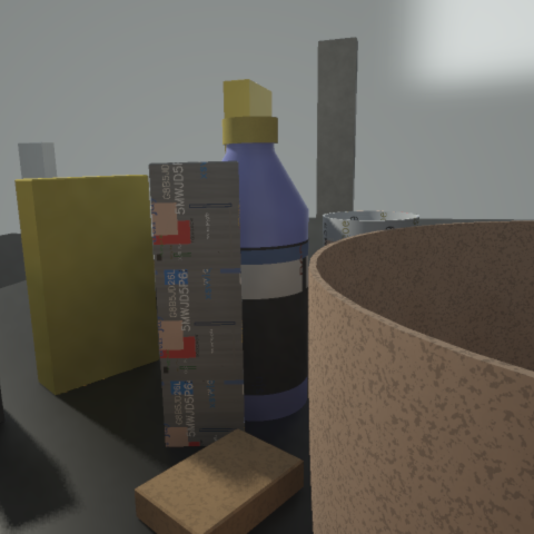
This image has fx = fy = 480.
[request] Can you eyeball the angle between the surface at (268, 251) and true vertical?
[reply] Approximately 1°.
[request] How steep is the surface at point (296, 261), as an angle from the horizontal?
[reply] Approximately 90°.
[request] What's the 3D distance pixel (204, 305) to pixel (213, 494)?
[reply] Approximately 7.9 cm.
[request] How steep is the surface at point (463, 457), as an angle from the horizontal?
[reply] Approximately 90°.
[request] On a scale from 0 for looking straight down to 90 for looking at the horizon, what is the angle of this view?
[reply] Approximately 78°.
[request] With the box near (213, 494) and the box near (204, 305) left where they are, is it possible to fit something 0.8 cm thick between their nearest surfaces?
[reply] No.
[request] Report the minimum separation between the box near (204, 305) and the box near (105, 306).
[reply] Approximately 7.9 cm.
